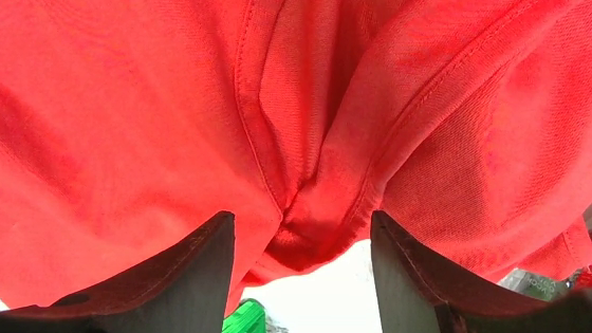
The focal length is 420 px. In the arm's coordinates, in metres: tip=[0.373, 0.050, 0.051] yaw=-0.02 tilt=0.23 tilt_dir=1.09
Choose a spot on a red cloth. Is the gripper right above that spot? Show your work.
Red cloth: at (297, 70)
Spot straight below the gripper: (296, 176)
Offset right in the picture: about 0.002 m
Offset up in the picture: about 0.047 m
Picture right, in the arm's axes = (cos(yaw), sin(yaw)) = (cos(-0.02), sin(-0.02)) = (1.000, -0.020)
Picture up, in the arm's axes = (-sin(yaw), cos(yaw)) = (0.020, 1.000)
Move = offset right * picture right + offset up * picture up = 0.002 * (1.000, -0.020) + 0.047 * (0.020, 1.000) = (0.003, 0.047) m
Goal = tip + move = (0.373, 0.050) + (0.003, 0.047) = (0.376, 0.097) m
Distance to move = sqrt(0.003^2 + 0.047^2) = 0.047 m
Lined up (within 0.02 m)? 0.047 >= 0.02, so no
